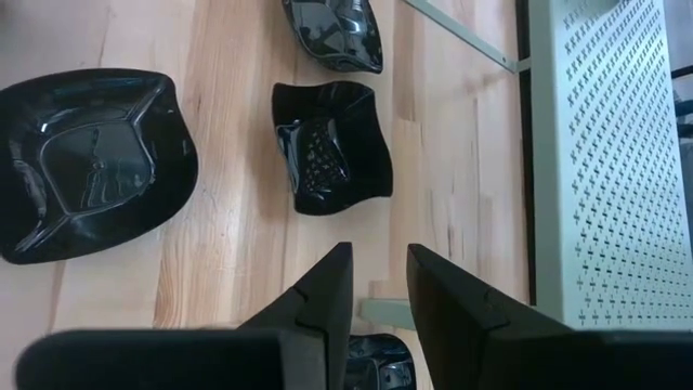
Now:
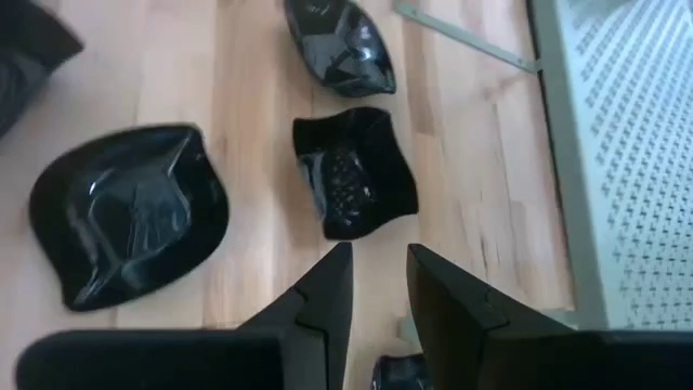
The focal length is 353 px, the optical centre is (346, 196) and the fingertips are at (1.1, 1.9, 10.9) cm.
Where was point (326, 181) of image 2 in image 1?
[301, 155]
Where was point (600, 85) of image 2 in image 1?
[581, 86]
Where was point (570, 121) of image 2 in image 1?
[551, 116]
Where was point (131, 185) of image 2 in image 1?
[91, 130]
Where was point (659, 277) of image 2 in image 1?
[612, 276]
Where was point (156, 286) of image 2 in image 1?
[109, 242]
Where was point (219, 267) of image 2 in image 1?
[180, 227]
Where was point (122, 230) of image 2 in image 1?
[77, 179]
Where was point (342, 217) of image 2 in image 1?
[315, 192]
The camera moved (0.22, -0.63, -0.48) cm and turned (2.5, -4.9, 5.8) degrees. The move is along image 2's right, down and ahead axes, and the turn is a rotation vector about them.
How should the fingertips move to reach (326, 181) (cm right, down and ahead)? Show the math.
In image 1: (301, 155)
Lens distortion: small
Corrected for the turn = (301, 155) rotated by (-2.5, 4.9, -5.8) degrees = (328, 174)
Shift in y = 174 - 181 = -7 px, too small to triangulate
Depth by eye ≈ 24.8 cm
Right of the camera = (x - centre x) · depth / focal length = (326 - 346) · 24.8 / 353 = -1.4 cm
Down from the camera = (y - centre y) · depth / focal length = (181 - 196) · 24.8 / 353 = -1.1 cm
Offset = (right, down, depth) - fingertips = (-1.4, -1.1, 24.8) - (1.1, 1.9, 10.9) = (-2.5, -3.0, 13.9) cm
If I closed now, would that point be between the fingertips? no
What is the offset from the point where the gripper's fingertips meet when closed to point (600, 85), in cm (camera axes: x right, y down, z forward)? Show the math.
In image 1: (581, 86)
Lens distortion: small
Corrected for the turn = (581, 86) rotated by (-2.5, 4.9, -5.8) degrees = (611, 71)
Shift in y = 71 - 85 = -14 px
Pixels from centre = 71 - 196 = -125 px
Depth = (focal length · move down - pixels from centre · move ahead) / shift = (353 · (-0.63) - (-125) · (-0.48)) / (-14) = (-222.39 - 60) / (-14) = -282.39 / (-14) = 20.2 cm
Right of the camera ≈ 14.7 cm
Down from the camera ≈ -6.4 cm
Offset = (right, down, depth) - fingertips = (14.7, -6.4, 20.2) - (1.1, 1.9, 10.9) = (13.6, -8.3, 9.3) cm
If I closed now, would that point be between the fingertips? no
